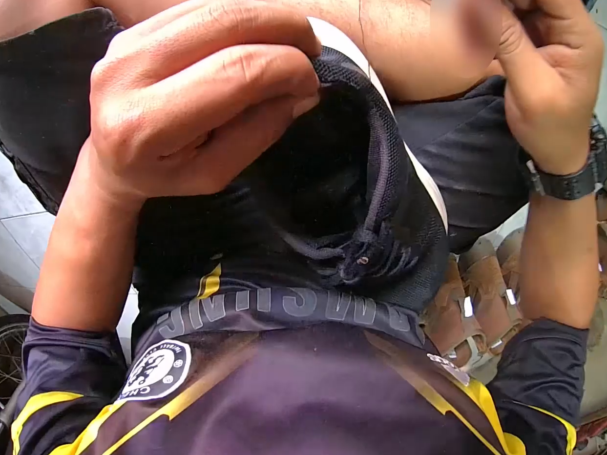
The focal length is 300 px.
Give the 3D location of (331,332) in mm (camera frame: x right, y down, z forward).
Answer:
(17, 67, 182)

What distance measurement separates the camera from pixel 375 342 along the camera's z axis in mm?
183

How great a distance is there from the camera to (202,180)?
13.0cm

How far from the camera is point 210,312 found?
0.222 metres

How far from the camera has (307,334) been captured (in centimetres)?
17.7

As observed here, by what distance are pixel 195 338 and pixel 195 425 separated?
0.070m

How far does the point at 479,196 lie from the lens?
10.15 inches

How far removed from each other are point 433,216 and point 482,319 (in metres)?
0.509

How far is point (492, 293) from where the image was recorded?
22.13 inches

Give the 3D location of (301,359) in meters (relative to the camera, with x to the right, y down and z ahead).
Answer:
(-0.001, 0.077, 0.164)

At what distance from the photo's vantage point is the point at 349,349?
172mm

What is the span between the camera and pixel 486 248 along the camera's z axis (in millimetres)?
611

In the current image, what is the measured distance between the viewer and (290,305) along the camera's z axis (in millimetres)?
228

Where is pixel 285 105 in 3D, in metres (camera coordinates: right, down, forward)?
(-0.008, -0.052, 0.122)
